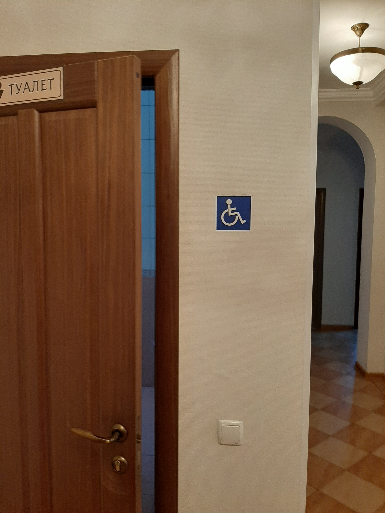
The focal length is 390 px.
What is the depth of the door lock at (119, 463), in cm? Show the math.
Edges: (119, 455), (119, 472)
Actual size ≈ 4.8 cm
Apparent size = 472 − 455 = 17 px
Depth = focal length × actual size / apparent size = 390 × 4.8 / 17 = 110.1 cm
